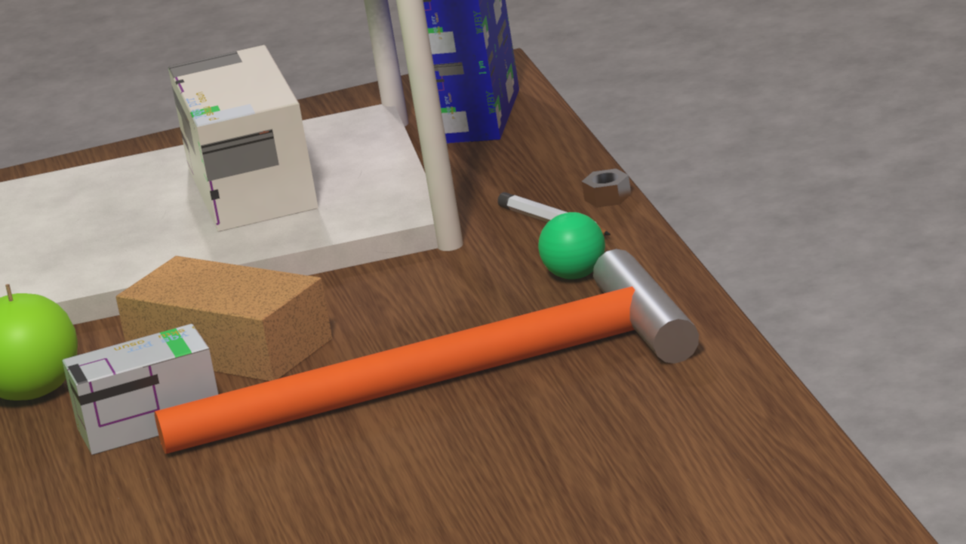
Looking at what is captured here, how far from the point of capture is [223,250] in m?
2.056

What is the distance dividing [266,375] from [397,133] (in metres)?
0.323

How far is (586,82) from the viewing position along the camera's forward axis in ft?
14.803

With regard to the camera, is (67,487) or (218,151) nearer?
(67,487)

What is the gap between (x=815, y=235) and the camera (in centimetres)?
395.1

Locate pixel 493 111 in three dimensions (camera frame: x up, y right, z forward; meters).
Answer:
(0.106, 0.007, 2.188)

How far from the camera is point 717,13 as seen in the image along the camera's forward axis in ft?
15.354

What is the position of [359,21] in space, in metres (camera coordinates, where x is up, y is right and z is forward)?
(0.368, -0.181, 4.869)

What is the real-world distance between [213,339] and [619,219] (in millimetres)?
281

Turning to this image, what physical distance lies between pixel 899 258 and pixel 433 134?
75.49 inches

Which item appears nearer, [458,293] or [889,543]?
[889,543]

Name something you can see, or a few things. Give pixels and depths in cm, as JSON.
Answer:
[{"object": "ball", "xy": [571, 245], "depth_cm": 195.5}, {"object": "nut", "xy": [606, 187], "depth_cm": 206.6}]

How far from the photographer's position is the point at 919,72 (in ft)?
14.325

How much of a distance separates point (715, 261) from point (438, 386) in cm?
207.5

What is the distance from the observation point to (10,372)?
190.7cm

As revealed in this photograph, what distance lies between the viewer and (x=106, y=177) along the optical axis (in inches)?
86.45

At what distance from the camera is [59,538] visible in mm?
1777

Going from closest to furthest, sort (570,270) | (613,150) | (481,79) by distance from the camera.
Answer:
(570,270) → (481,79) → (613,150)
